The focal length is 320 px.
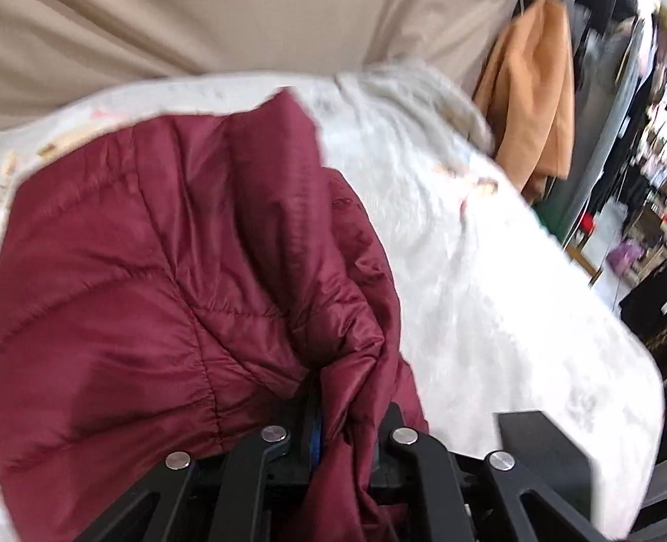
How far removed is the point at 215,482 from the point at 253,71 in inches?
26.57

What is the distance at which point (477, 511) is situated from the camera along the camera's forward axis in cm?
5.6

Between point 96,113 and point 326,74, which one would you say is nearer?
point 96,113

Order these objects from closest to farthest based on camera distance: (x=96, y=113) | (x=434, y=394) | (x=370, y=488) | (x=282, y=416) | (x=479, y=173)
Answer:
(x=370, y=488) < (x=282, y=416) < (x=434, y=394) < (x=96, y=113) < (x=479, y=173)

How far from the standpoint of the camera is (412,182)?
0.482m

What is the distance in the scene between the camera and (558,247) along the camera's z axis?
528mm

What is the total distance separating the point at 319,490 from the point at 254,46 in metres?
0.662

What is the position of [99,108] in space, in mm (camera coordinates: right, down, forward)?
(-396, -289, 372)

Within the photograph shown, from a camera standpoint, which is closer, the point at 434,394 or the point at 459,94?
the point at 434,394

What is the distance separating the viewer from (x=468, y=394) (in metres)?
0.273

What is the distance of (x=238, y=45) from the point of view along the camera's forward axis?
18.22 inches

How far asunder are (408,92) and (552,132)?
0.411 metres

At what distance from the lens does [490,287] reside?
1.258 ft

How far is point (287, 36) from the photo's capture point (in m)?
0.494

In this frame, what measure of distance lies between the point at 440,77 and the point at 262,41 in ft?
1.291

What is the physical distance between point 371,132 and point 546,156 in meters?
0.512

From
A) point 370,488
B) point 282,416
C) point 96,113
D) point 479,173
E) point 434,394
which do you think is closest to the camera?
point 370,488

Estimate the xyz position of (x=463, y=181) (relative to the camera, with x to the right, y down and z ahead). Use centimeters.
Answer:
(24.7, -17.6, 55.1)

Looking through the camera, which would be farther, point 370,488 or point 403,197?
point 403,197

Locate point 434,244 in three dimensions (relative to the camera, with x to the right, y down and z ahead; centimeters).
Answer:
(13.5, -3.7, 40.6)

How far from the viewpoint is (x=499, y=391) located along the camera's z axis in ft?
0.927

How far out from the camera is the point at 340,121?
1.724ft

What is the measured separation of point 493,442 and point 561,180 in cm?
85.9
